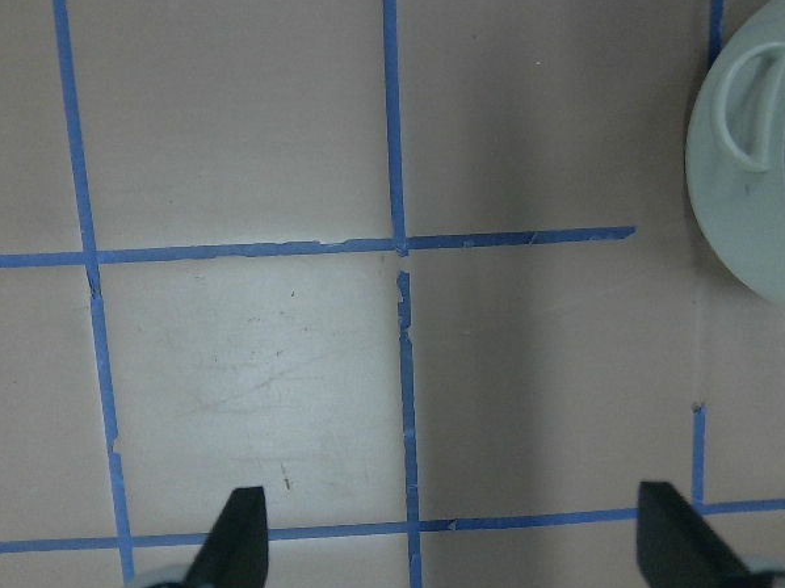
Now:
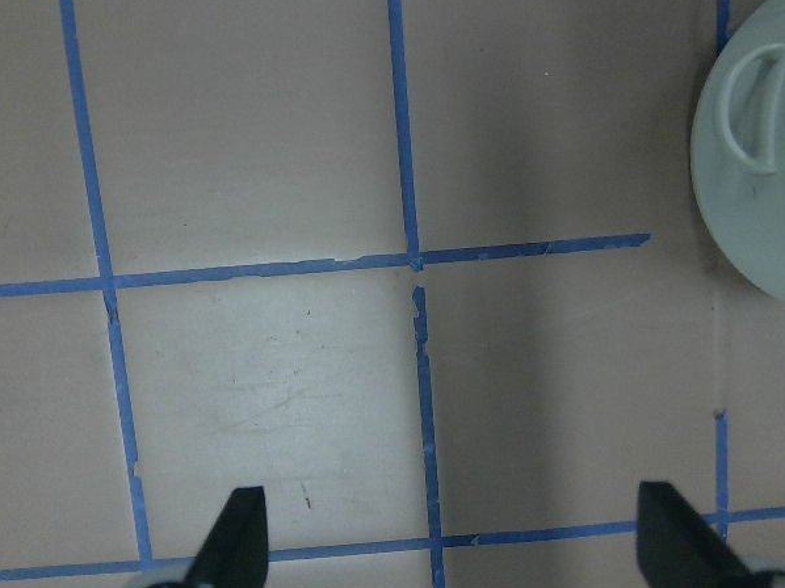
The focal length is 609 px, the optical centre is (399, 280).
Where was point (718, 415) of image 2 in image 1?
[697, 408]
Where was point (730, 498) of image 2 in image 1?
[706, 490]
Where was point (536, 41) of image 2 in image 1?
[529, 28]
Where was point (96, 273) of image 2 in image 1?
[79, 247]
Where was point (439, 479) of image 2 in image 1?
[418, 464]
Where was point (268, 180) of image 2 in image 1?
[256, 159]
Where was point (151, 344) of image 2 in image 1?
[134, 321]
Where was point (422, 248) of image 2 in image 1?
[407, 234]
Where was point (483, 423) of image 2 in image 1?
[464, 409]
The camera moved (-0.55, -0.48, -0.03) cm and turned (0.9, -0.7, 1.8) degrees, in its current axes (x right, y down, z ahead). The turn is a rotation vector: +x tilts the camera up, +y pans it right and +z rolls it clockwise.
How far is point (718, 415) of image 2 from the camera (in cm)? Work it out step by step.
Same point in image 1: (697, 408)
Lens distortion: small
With the camera's turn undone = (697, 408) rotated by (-0.9, 0.7, -1.8) degrees = (711, 409)
Parallax in x = 711 - 718 = -7 px, too small to triangulate
Estimated depth ≈ 49.7 cm
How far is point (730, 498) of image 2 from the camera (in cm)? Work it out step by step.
Same point in image 1: (706, 490)
Lens distortion: small
With the camera's turn undone = (706, 490) rotated by (-0.9, 0.7, -1.8) degrees = (724, 492)
Parallax in x = 724 - 730 = -6 px, too small to triangulate
Estimated depth ≈ 50.7 cm
